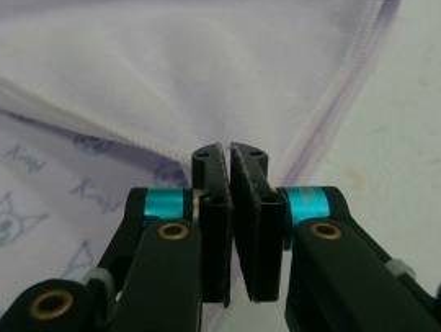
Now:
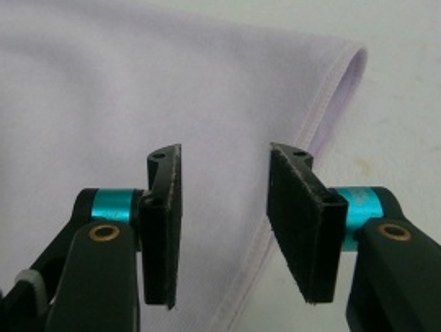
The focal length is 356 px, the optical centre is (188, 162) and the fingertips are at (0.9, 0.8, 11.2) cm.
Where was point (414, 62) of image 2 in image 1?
[418, 65]
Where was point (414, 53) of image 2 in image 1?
[419, 55]
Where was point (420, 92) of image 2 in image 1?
[423, 98]
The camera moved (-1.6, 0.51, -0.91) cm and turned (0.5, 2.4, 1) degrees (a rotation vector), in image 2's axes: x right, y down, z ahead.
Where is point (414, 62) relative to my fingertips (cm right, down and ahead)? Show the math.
Match in image 1: (418, 65)
Lens distortion: small
Without the rotation = (418, 65) rotated by (-0.5, -2.4, -1) degrees = (395, 67)
Disparity in x = 395 - 414 = -19 px
Pixels from centre = 395 - 188 = 207 px
Depth = (focal length * move right - pixels from centre * move ahead) / disparity = (356 * (-1.6) - 207 * (-0.91)) / (-19) = (-569.6 - (-188.37)) / (-19) = -381.23 / (-19) = 20.1 cm
Right of the camera = (x - centre x) * depth / focal length = (414 - 188) * 20.1 / 356 = 12.8 cm
Down from the camera = (y - centre y) * depth / focal length = (62 - 162) * 20.1 / 356 = -5.6 cm
From the fingertips = (right, down, depth) - fingertips = (12.8, -5.6, 20.1) - (0.9, 0.8, 11.2) = (11.9, -6.4, 8.9) cm
Between the fingers? no
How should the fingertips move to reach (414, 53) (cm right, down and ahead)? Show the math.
Match in image 1: (419, 55)
Lens distortion: small
Without the rotation = (419, 55) rotated by (-0.5, -2.4, -1) degrees = (396, 57)
Disparity in x = 396 - 414 = -18 px
Pixels from centre = 396 - 188 = 208 px
Depth = (focal length * move right - pixels from centre * move ahead) / disparity = (356 * (-1.6) - 208 * (-0.91)) / (-18) = (-569.6 - (-189.28)) / (-18) = -380.32 / (-18) = 21.1 cm
Right of the camera: about 13.5 cm
Down from the camera: about -6.6 cm
From the fingertips = (right, down, depth) - fingertips = (13.5, -6.6, 21.1) - (0.9, 0.8, 11.2) = (12.6, -7.4, 9.9) cm
Between the fingers? no
